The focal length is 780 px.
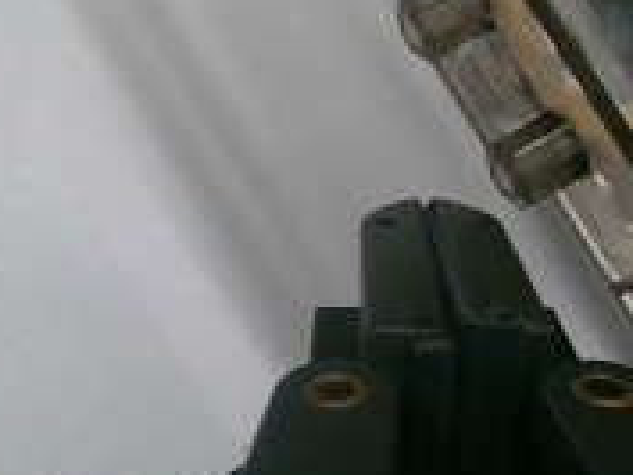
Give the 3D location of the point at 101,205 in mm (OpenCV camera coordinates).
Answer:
(-49, -8, 181)

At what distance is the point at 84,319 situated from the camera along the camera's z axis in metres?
0.18

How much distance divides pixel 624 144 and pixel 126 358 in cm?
11.8

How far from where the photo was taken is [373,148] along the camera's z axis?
0.19m

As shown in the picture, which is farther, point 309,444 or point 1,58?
point 1,58

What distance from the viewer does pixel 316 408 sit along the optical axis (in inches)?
2.70

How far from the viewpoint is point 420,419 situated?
7.6cm

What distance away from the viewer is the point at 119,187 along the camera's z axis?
0.18 metres

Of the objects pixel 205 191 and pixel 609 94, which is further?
pixel 205 191

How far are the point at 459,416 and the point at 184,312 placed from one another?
0.363 feet

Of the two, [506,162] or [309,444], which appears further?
[506,162]

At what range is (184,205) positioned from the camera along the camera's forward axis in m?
0.18

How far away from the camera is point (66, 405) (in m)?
0.17

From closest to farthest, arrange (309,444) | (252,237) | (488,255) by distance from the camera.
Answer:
(309,444) → (488,255) → (252,237)

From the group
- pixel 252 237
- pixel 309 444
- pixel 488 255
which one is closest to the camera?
pixel 309 444

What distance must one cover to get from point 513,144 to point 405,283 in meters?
0.04

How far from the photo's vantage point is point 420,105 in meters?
0.20

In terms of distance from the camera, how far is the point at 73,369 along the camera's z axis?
17.4 centimetres

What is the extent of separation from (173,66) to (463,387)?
135 mm

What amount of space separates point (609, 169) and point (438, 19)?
0.107 feet

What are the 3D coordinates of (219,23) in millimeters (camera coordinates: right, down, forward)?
(-24, -53, 193)

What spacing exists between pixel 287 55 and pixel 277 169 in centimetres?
3.0

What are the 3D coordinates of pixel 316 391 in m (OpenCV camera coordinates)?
(0.000, 0.014, 0.071)
